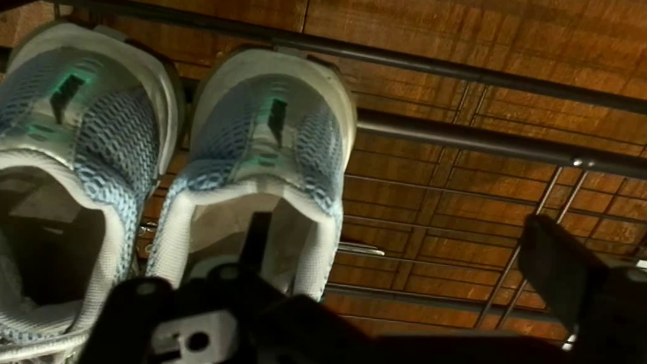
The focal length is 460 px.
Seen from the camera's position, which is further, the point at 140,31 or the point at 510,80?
the point at 140,31

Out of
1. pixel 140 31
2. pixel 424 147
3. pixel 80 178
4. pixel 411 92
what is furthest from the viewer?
pixel 424 147

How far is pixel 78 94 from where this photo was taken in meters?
0.17

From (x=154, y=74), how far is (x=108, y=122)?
0.156 feet

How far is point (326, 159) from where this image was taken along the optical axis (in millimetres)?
185

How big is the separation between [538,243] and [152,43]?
1.667ft

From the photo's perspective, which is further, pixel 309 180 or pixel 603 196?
pixel 603 196

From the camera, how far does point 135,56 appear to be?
0.684ft

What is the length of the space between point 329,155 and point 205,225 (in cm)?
6.2

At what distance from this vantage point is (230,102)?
198mm

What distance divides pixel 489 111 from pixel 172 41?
0.41 m

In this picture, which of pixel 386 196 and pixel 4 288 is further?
pixel 386 196

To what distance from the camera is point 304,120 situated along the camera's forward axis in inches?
7.33

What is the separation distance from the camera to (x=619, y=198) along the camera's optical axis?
2.249 ft

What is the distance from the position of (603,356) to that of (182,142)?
21.2cm

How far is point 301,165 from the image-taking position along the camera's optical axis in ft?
0.56

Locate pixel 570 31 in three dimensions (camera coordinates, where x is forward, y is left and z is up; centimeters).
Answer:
(56.4, -29.6, 18.1)

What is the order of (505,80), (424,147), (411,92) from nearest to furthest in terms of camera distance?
1. (505,80)
2. (411,92)
3. (424,147)

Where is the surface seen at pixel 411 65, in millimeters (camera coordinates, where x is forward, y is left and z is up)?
(423, -80, 107)

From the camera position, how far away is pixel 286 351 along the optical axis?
8.8 cm

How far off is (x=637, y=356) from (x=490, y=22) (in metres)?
0.54

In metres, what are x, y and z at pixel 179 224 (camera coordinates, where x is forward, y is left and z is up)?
(0.179, 0.056, -0.017)

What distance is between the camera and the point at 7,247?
8.28 inches
